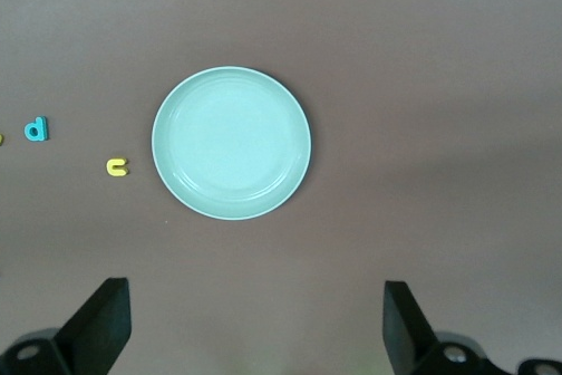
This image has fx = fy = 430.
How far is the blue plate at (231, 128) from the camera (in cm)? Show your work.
Physical size ~ 19.8 cm
Edges: (152, 143), (310, 143)
Apparent size = 310 - 152 = 158 px
Depth = focal length * physical size / apparent size = 430 * 19.8 / 158 = 53.9 cm
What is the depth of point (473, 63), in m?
0.545
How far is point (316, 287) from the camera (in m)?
0.619
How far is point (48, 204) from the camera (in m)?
0.585
